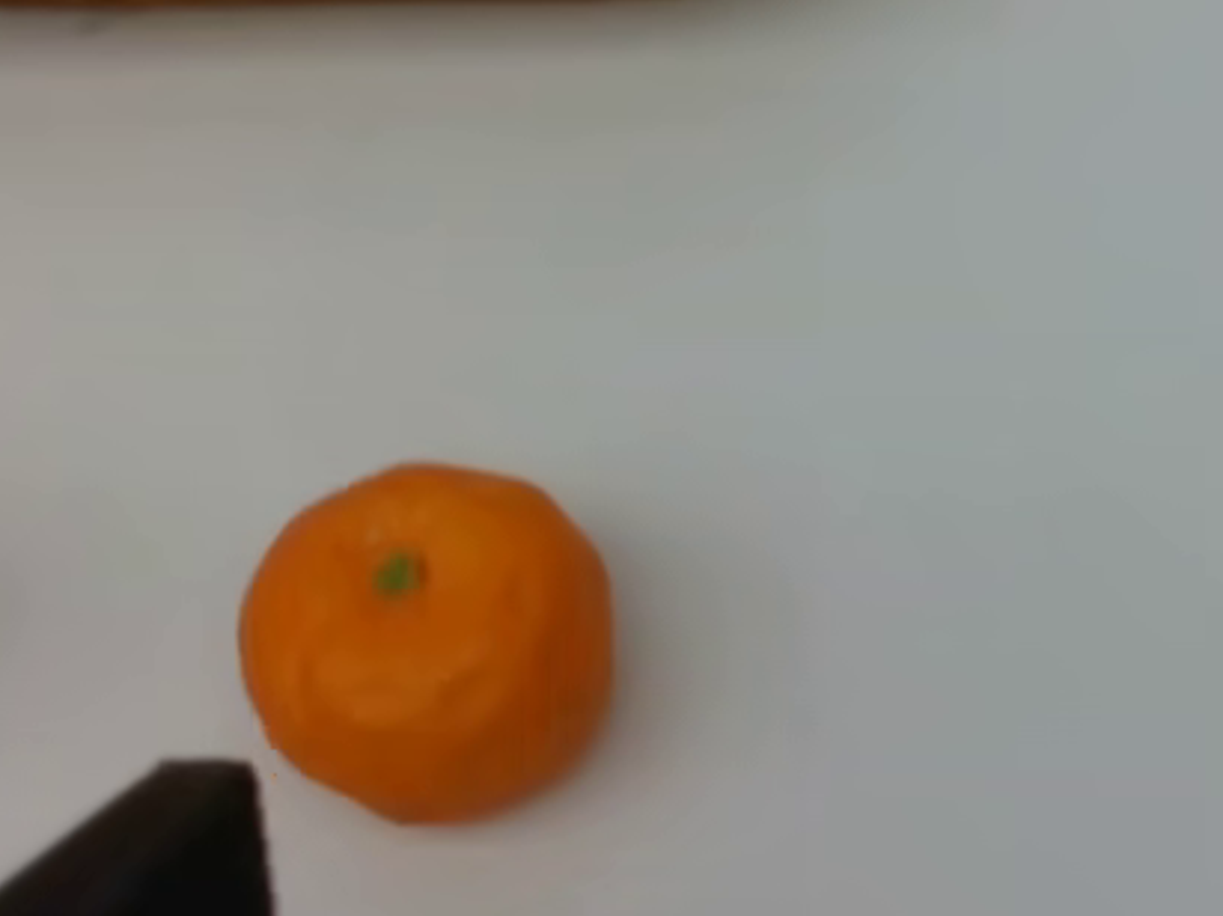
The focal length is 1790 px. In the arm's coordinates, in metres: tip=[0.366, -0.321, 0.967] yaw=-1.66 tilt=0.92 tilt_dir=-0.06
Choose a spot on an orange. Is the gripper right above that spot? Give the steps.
Orange: at (427, 640)
Where the gripper would land: below the image
Gap right in the image ≈ -0.087 m
Gap up in the image ≈ 0.097 m
Image right, in the arm's axes = (cos(yaw), sin(yaw)) = (cos(-1.66), sin(-1.66)) = (-0.089, -0.996)
Image up, in the arm's axes = (-sin(yaw), cos(yaw)) = (0.996, -0.089)
Move = gap right × image right + gap up × image up = -0.087 × (-0.089, -0.996) + 0.097 × (0.996, -0.089) = (0.104, 0.078) m
Goal = tip + move = (0.366, -0.321) + (0.104, 0.078) = (0.470, -0.243) m
Distance to move = √(0.104² + 0.078²) = 0.130 m
Lined up (within 0.02 m)? 0.130 ≥ 0.02, so no
